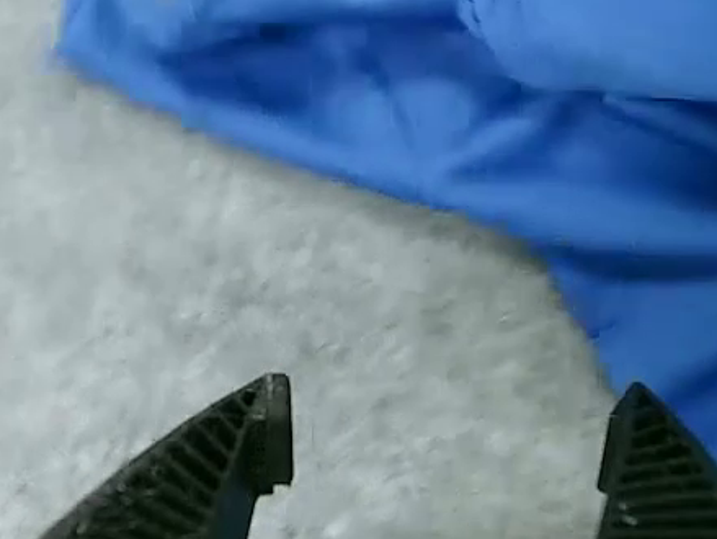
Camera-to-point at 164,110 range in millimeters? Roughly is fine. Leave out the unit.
214
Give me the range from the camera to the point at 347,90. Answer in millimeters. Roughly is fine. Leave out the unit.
213
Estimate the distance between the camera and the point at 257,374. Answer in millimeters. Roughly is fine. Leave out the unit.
219
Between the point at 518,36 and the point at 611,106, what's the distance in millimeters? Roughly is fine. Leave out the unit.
34
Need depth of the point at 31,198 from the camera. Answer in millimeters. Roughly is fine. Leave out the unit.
218
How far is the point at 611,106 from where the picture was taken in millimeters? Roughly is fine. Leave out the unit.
208
